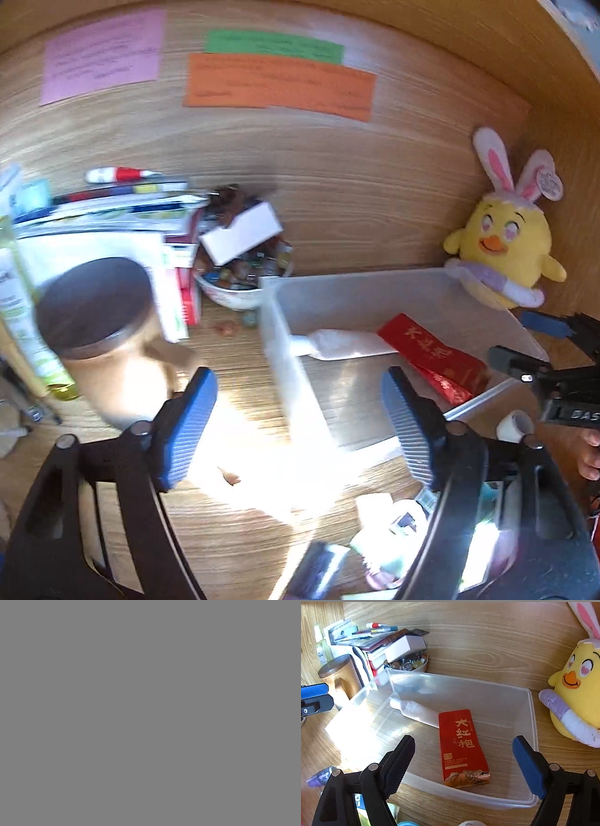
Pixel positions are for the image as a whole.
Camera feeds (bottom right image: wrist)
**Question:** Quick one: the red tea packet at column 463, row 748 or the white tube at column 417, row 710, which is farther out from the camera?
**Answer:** white tube

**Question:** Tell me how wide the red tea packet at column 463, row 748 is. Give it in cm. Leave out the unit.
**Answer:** 5.3

